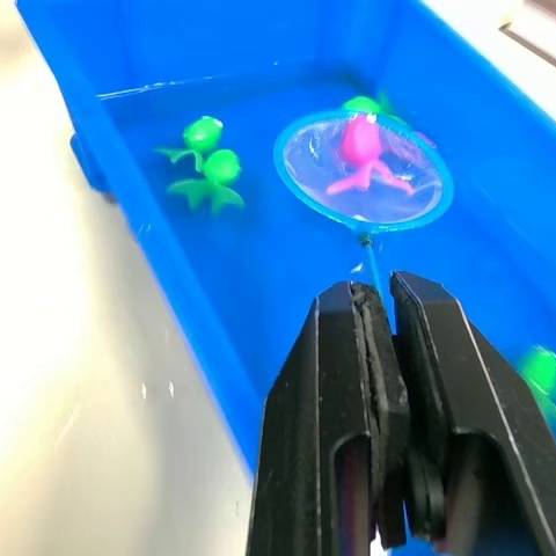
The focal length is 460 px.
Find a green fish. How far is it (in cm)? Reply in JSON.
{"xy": [222, 168], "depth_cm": 21.3}
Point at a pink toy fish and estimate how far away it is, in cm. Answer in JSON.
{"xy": [361, 150], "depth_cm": 20.7}
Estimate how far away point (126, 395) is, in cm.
17.8
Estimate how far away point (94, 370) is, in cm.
18.1
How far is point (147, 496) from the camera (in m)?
0.160
